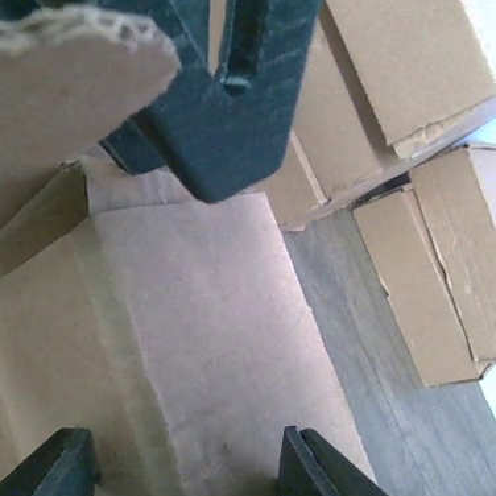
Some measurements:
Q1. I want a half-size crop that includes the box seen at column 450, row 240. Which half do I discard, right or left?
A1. left

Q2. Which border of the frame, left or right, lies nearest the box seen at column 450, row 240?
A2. right

